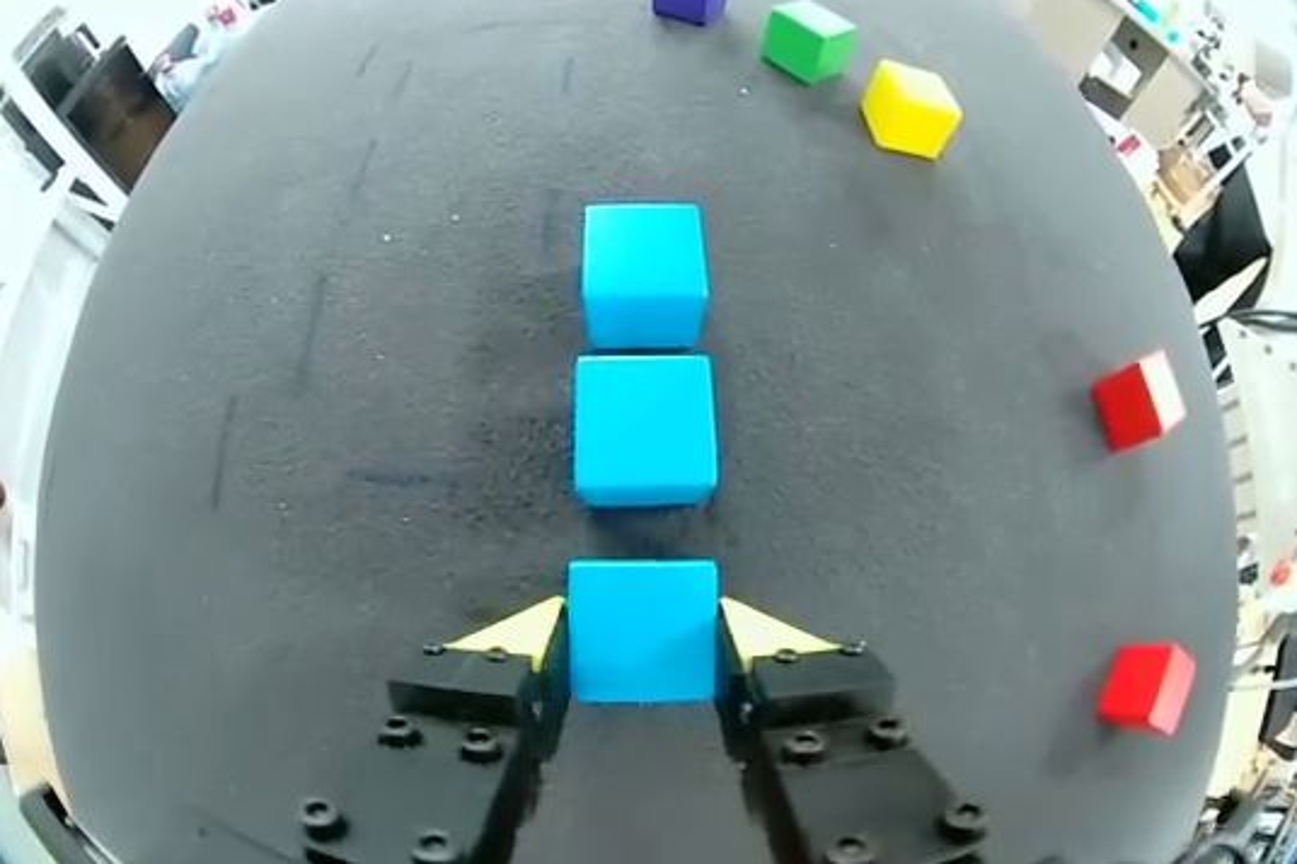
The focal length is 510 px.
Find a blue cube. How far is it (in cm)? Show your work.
Pixel: (647, 262)
Edges: (584, 277), (707, 277)
Size in pixels = 707 - 584 = 123 px
Actual size ≈ 3.0 cm
Distance from the camera = focal length * actual size / size in pixels = 510 * 3.0 / 123 = 12.4 cm
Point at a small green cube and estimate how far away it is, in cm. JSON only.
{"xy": [806, 39], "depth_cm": 17.1}
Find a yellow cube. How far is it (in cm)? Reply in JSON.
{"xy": [911, 110], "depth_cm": 15.7}
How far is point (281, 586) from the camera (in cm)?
12.3
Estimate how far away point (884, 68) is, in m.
0.159
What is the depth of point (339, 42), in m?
0.213
